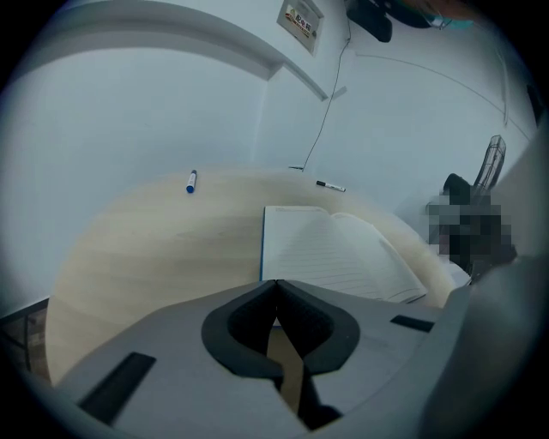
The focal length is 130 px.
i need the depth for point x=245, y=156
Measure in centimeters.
About 93.5 centimeters.
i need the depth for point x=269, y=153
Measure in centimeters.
About 100.4 centimeters.
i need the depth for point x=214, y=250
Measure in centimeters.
About 15.0 centimeters.
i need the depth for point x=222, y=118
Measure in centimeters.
About 65.3 centimeters.
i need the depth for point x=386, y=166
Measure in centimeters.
About 94.7 centimeters.
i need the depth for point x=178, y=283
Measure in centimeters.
About 10.3 centimeters.
